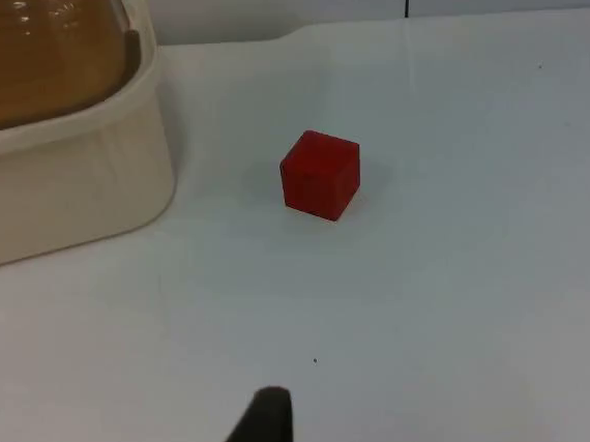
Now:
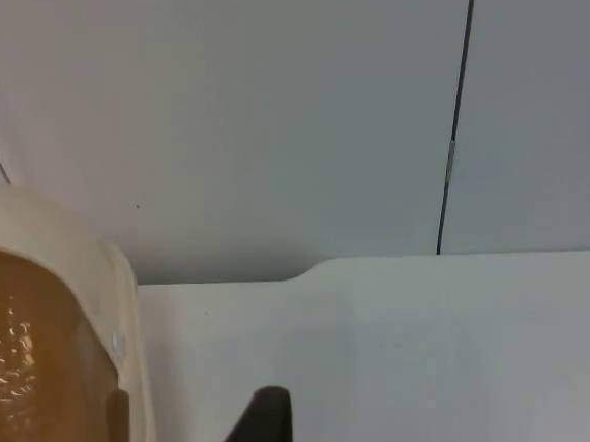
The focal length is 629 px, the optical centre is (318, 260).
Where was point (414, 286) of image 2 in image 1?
[385, 39]
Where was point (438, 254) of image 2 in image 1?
[406, 16]
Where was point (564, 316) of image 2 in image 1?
[513, 52]
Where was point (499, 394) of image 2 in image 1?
[453, 103]
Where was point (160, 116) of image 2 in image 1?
out of view
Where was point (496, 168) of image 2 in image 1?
out of view
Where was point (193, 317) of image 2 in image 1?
[190, 66]
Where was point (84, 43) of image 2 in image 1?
out of view
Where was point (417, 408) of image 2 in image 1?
[383, 114]
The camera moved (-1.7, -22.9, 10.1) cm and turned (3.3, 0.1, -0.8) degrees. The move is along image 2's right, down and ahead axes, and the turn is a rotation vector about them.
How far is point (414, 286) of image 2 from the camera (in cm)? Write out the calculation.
Match in image 1: (385, 39)
Lens distortion: small
Corrected for the turn = (385, 39) rotated by (-3.3, -0.1, 0.8) degrees = (385, 80)
Shift in y = 80 − 286 = -206 px
Pixels from centre = 80 − 260 = -180 px
Depth = (focal length × move down − pixels from centre × move ahead) ÷ shift = (629 × (-22.9) − (-180) × 10.1) ÷ (-206) = (-14404.1 − (-1818)) ÷ (-206) = -12586.1 ÷ (-206) = 61.1 cm
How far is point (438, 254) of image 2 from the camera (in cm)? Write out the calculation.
Match in image 1: (406, 16)
Lens distortion: small
Corrected for the turn = (406, 16) rotated by (-3.3, -0.1, 0.8) degrees = (406, 58)
Shift in y = 58 − 254 = -196 px
Pixels from centre = 58 − 260 = -202 px
Depth = (focal length × move down − pixels from centre × move ahead) ÷ shift = (629 × (-22.9) − (-202) × 10.1) ÷ (-196) = (-14404.1 − (-2040.2)) ÷ (-196) = -12363.9 ÷ (-196) = 63.1 cm
